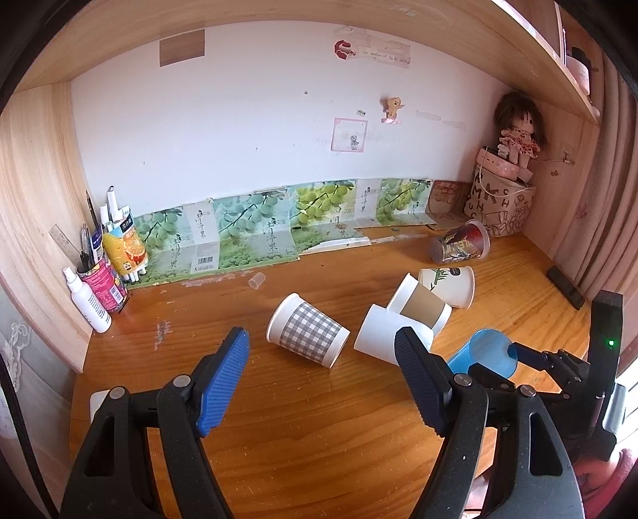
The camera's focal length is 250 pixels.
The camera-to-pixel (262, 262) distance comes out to 44.2 cm.
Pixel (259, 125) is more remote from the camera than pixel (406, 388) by 10.9 cm.
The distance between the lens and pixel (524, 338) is 30.6 cm.
